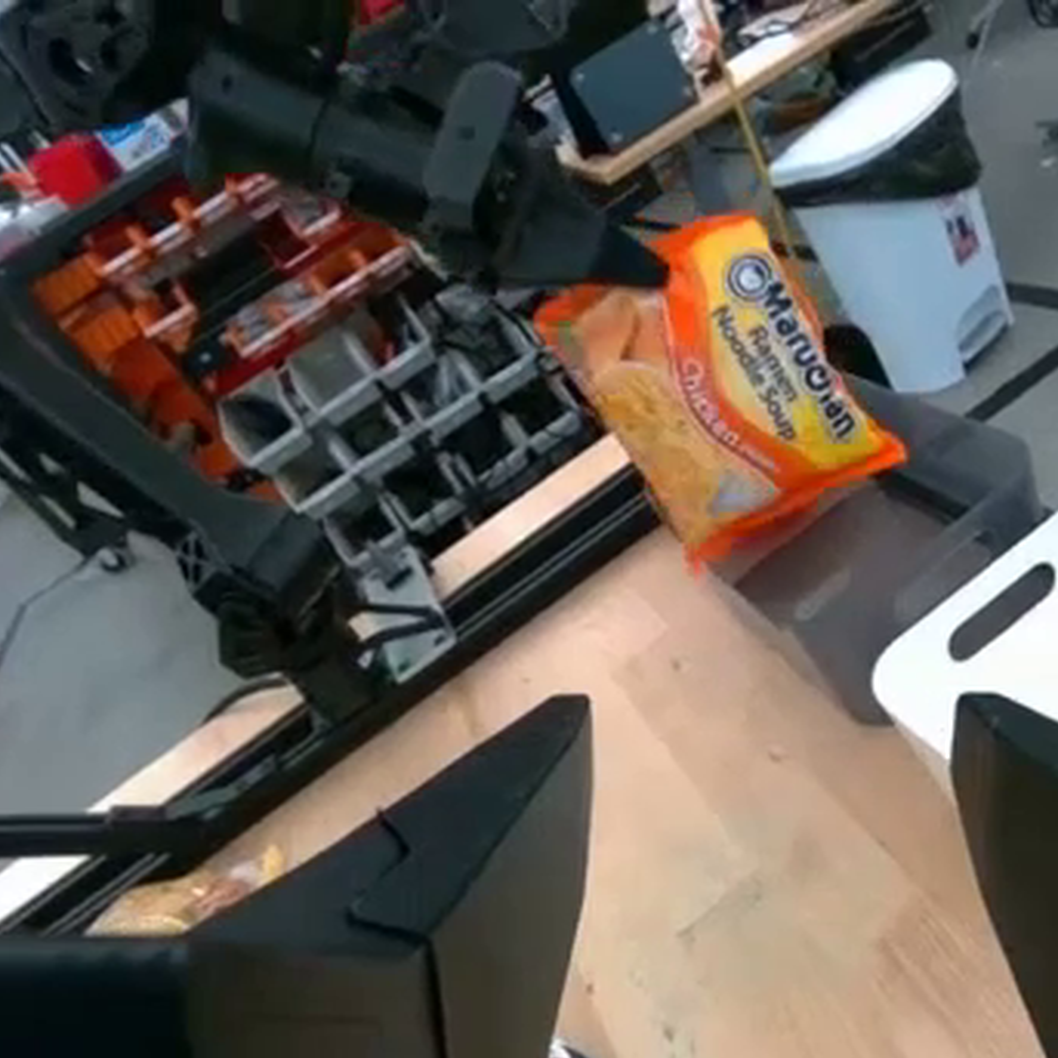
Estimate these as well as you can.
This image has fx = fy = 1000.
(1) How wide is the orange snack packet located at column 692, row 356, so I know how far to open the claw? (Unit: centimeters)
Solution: 11 centimeters
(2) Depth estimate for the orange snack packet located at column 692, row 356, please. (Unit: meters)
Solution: 0.46 meters
